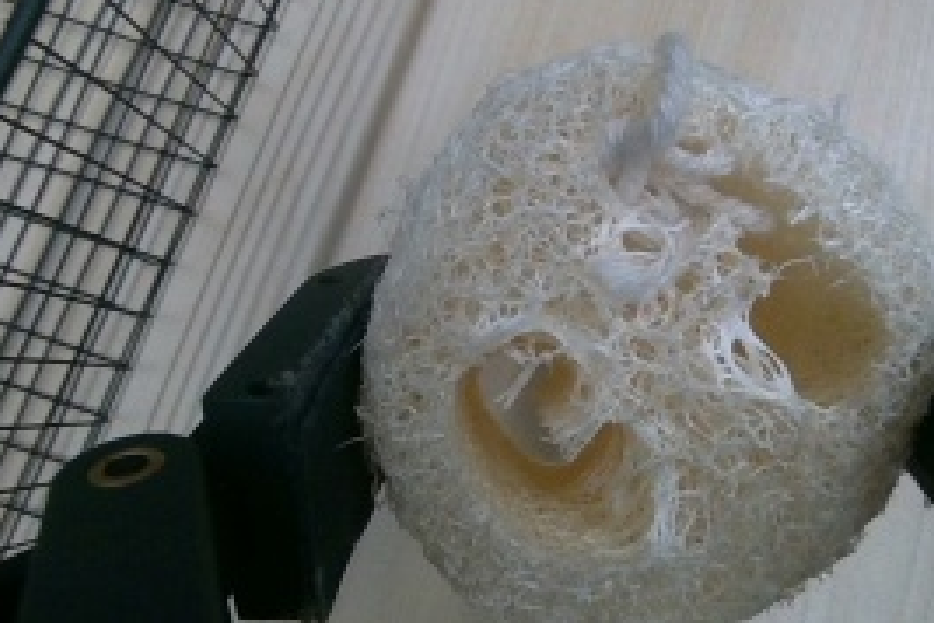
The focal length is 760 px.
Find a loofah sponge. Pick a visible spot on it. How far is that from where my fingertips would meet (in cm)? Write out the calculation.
Where the fingertips would meet: at (635, 309), depth ≈ 11.4 cm
Loofah sponge: at (659, 327), depth ≈ 7.3 cm
Ahead = object depth - fingertip depth = 7.3 - 11.4 = -4.1 cm
Right of the fingertips ≈ -0.1 cm
Down from the fingertips ≈ -0.1 cm
Straight-line distance = √(ahead² + right² + down²) = √((-4.1)² + (-0.1)² + (-0.1)²) = 4.1 cm
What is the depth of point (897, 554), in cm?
18.3
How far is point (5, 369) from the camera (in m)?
0.18
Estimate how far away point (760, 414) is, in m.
0.07
